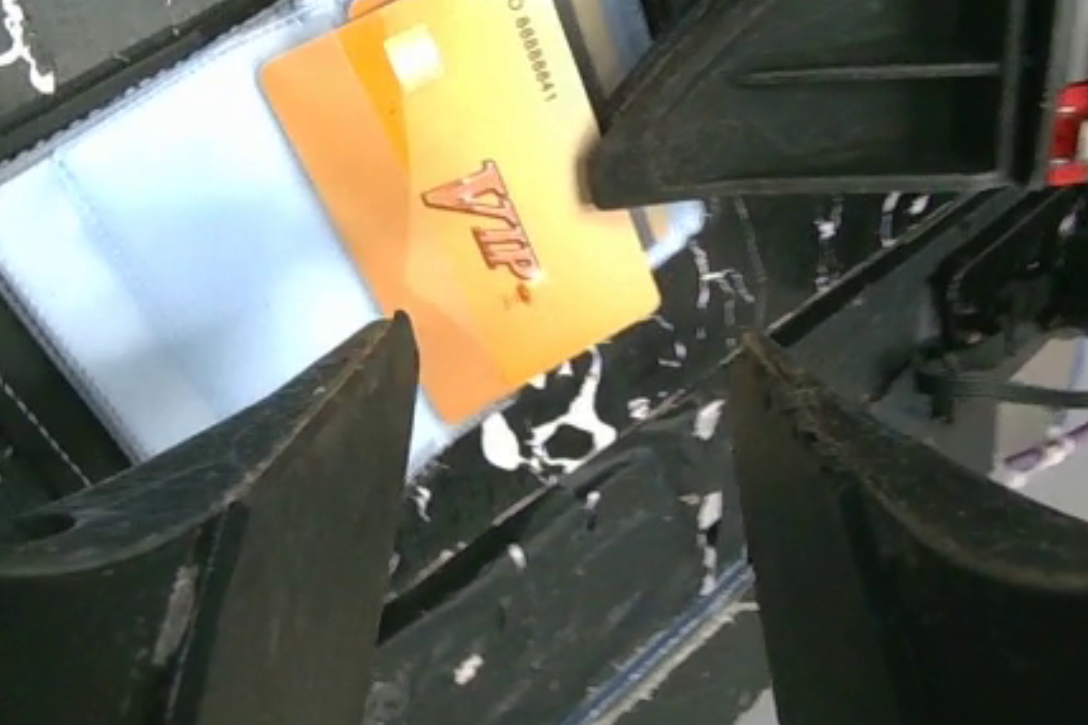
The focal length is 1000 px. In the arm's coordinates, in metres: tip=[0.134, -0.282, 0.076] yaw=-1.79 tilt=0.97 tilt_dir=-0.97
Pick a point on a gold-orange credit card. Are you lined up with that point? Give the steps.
Gold-orange credit card: pixel (435, 118)
Going straight down, the gripper lands at: (363, 281)
Offset right in the image: about 0.015 m
Offset up in the image: about 0.030 m
Image right, in the arm's axes = (cos(yaw), sin(yaw)) = (cos(-1.79), sin(-1.79)) = (-0.217, -0.976)
Image up, in the arm's axes = (-sin(yaw), cos(yaw)) = (0.976, -0.217)
Move = offset right * image right + offset up * image up = 0.015 * (-0.217, -0.976) + 0.030 * (0.976, -0.217) = (0.026, -0.021) m
Target = tip + move = (0.134, -0.282) + (0.026, -0.021) = (0.160, -0.303) m
Distance to move = sqrt(0.026^2 + (-0.021)^2) = 0.033 m
Lined up (within 0.02 m)? 0.033 >= 0.02, so no
